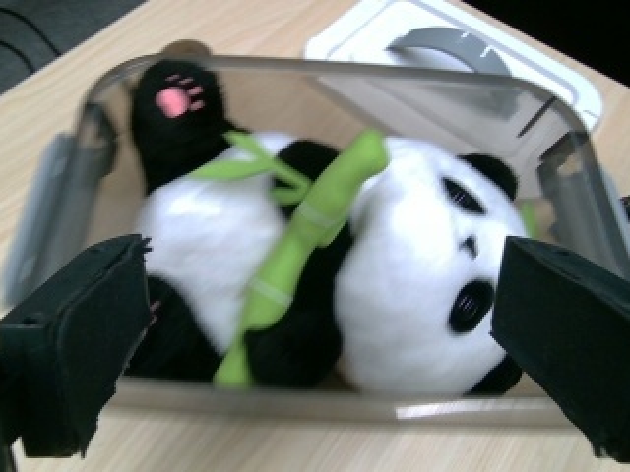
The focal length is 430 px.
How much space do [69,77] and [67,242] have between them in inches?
10.24

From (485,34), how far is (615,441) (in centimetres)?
44.1

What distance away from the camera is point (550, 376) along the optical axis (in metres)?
0.083

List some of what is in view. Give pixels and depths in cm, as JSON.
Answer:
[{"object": "toy panda", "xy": [416, 286], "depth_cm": 18.6}]

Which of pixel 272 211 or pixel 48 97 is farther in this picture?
pixel 48 97

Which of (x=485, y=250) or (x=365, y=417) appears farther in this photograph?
(x=485, y=250)

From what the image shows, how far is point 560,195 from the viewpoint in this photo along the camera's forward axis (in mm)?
220

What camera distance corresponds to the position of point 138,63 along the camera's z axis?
201 mm

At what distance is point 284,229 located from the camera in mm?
191

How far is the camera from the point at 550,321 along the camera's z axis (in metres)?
0.082

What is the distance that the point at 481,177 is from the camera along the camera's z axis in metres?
0.231

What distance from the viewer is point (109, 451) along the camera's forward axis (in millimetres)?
240

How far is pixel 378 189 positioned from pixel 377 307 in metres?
0.054

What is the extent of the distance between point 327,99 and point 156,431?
0.216 m

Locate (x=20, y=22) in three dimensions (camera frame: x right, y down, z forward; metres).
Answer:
(-0.904, -0.657, 1.239)

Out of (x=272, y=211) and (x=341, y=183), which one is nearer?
(x=341, y=183)

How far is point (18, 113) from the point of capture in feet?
1.113

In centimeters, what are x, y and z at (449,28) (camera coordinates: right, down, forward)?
(11.4, -17.7, 37.1)
